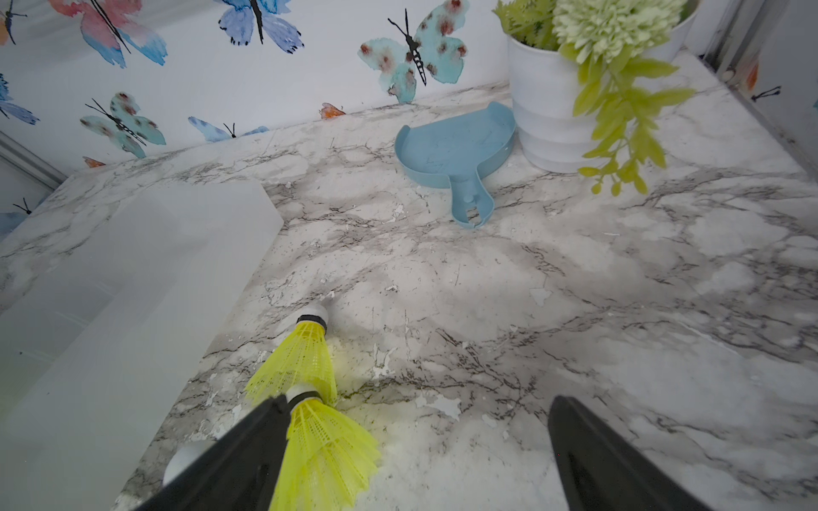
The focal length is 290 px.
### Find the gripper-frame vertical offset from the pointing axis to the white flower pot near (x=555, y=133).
Up: 6.4 cm.

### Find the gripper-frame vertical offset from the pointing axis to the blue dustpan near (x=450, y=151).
Up: 3.8 cm.

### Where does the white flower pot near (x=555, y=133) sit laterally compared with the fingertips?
Right: 12.2 cm.

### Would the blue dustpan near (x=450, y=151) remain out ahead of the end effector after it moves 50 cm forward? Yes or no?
No.

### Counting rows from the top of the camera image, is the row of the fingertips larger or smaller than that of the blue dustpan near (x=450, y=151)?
Larger.

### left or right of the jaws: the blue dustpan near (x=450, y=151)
Right.

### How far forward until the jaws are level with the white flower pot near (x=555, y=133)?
About 20.3 cm.

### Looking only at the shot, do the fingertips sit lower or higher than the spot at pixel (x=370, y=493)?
Higher.

